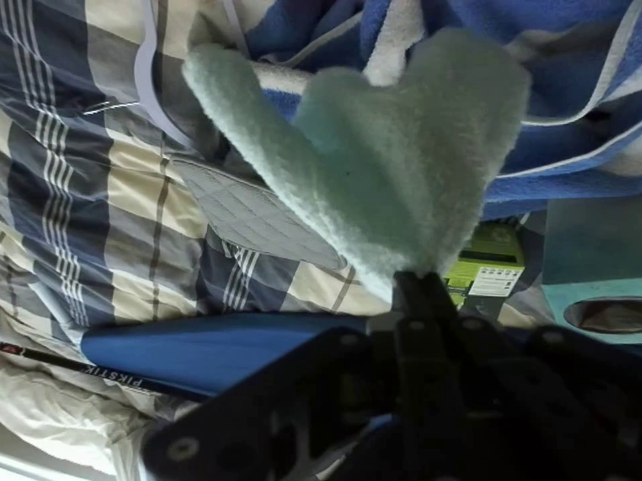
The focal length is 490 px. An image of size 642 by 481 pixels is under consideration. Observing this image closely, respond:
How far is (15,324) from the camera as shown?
1.093 meters

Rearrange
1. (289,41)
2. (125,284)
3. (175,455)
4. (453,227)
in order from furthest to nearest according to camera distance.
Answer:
(125,284), (289,41), (453,227), (175,455)

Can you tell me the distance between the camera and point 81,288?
90.5cm

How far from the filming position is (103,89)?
583mm

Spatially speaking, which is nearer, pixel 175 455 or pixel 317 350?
pixel 175 455

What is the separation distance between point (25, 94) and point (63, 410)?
3.038 feet

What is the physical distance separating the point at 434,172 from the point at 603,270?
355mm

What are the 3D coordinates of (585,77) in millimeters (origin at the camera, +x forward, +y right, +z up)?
(368, 200, 123)

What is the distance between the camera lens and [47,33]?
545mm

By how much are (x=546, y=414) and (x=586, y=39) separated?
38.8 cm

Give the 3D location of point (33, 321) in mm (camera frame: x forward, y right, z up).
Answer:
(1061, -616, -173)

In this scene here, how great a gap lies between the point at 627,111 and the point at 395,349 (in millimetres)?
395

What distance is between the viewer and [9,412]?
128.3 centimetres

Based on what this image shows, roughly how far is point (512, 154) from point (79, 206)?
628 millimetres

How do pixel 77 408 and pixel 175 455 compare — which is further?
pixel 77 408

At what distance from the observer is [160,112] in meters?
0.561

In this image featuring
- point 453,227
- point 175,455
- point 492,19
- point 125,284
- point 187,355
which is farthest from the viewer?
point 187,355

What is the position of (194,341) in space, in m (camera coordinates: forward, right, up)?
(0.921, -0.236, -0.189)

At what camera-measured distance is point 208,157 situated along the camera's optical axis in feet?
1.986

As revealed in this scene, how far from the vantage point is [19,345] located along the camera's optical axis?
115.1 cm

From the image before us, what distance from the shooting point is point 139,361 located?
1044 millimetres

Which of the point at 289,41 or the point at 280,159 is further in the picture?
the point at 289,41

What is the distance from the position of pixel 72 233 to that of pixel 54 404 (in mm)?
692
